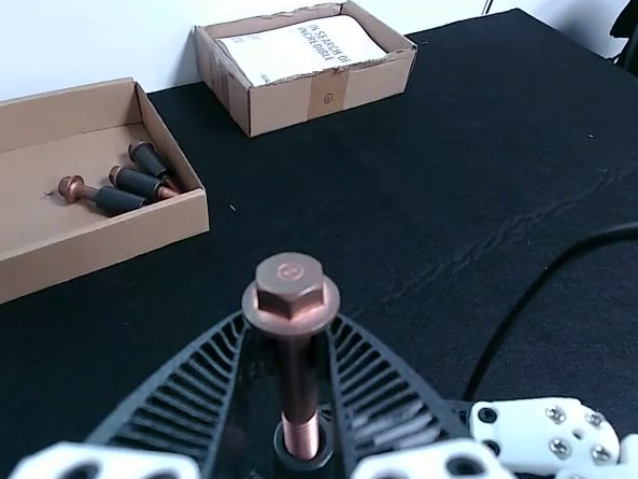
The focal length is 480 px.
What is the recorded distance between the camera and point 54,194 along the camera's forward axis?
36.3 cm

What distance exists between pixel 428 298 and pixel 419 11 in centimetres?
39.9

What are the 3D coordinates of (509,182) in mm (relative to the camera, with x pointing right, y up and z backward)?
(169, 51, -431)

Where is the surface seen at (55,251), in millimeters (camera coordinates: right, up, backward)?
(-158, -7, -297)

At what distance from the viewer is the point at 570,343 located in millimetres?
328

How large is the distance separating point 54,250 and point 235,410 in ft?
0.811

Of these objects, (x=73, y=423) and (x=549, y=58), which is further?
(x=549, y=58)

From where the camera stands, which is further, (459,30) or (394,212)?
(459,30)

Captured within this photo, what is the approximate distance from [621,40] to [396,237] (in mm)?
768

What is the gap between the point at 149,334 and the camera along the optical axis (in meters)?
0.303

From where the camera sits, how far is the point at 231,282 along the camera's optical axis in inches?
13.10

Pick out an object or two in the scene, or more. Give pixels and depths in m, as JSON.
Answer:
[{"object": "bolt", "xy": [294, 367], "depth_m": 0.121}]

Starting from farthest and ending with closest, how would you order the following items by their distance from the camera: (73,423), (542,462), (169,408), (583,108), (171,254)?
1. (583,108)
2. (171,254)
3. (73,423)
4. (542,462)
5. (169,408)

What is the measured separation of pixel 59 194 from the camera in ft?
1.193

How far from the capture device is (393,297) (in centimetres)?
33.9

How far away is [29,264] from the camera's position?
294 mm

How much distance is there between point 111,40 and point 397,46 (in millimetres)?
260

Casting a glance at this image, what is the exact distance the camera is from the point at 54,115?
15.23 inches
